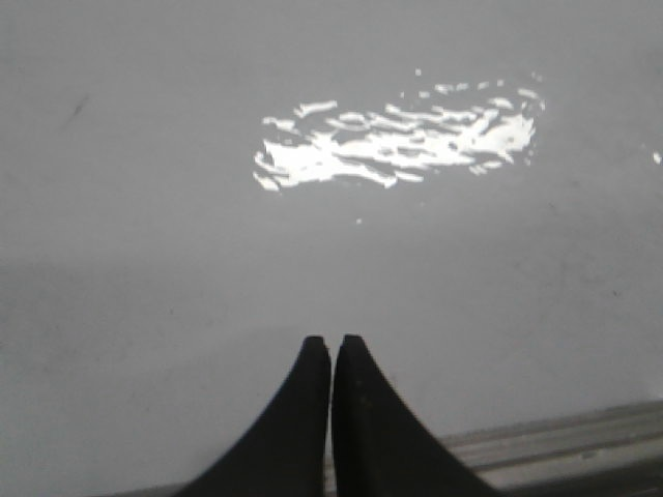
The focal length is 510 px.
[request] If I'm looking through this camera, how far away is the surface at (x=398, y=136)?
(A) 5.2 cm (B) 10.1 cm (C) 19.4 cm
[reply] C
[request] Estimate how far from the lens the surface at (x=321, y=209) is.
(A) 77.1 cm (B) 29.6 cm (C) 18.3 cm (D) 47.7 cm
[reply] C
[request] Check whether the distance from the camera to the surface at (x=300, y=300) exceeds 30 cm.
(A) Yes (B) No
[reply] B
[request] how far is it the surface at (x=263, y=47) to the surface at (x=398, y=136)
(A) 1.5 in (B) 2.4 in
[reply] B
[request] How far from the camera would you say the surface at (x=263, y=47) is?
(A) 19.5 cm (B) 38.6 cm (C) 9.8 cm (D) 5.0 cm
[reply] A
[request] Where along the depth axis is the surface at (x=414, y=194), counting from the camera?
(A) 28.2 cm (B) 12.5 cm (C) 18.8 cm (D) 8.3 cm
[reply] C
